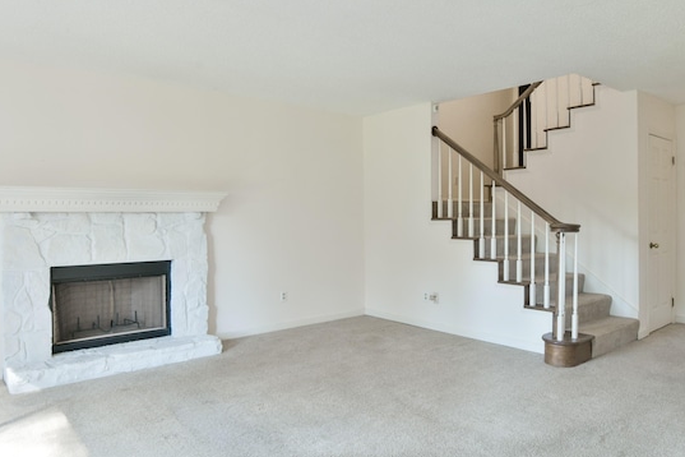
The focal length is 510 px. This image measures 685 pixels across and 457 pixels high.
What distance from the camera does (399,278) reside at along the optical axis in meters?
5.63

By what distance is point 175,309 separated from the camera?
452 centimetres

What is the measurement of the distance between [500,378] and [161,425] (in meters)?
2.25

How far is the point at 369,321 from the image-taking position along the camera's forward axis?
5618 millimetres

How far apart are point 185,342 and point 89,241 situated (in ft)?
3.63

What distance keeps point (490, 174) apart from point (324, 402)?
2.67 meters

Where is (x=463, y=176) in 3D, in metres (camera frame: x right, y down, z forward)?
(1.52, -0.65, 6.31)

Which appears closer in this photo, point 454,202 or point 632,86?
point 632,86

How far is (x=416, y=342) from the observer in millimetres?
4638

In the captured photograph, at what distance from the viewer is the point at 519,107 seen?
6.11 m

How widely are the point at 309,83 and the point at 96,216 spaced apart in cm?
206

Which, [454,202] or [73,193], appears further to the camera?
[454,202]

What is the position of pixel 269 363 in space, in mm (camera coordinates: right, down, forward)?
(-578, 1074, 4091)

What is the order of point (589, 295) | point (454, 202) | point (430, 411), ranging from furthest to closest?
point (454, 202) > point (589, 295) > point (430, 411)

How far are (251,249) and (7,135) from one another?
2188mm

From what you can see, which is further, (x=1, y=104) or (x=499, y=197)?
(x=499, y=197)

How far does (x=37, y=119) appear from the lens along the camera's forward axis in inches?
155

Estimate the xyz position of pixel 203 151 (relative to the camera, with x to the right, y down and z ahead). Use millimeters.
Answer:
(-1275, -710, 4727)

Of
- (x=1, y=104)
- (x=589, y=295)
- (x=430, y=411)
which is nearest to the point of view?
(x=430, y=411)

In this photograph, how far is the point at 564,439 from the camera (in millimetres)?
2591

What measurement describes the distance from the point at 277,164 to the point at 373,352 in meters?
2.16

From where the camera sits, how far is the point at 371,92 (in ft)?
15.6

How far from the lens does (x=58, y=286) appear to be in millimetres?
4091
